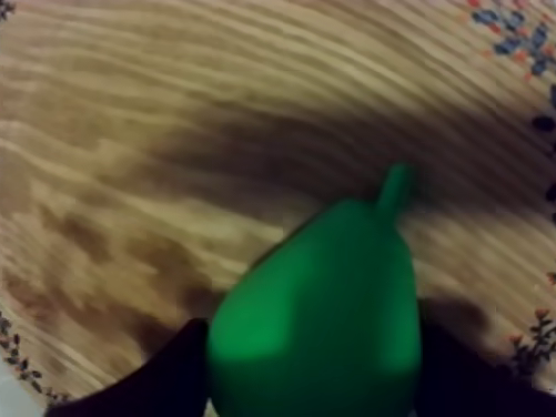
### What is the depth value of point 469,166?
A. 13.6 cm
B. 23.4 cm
A

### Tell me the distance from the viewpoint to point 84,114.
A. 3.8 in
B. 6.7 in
B

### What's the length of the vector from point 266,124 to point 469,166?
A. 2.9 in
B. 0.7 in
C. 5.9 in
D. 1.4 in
A

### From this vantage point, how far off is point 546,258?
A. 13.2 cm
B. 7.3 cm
A

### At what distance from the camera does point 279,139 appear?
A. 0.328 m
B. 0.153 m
B

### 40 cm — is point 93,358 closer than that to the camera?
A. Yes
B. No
A

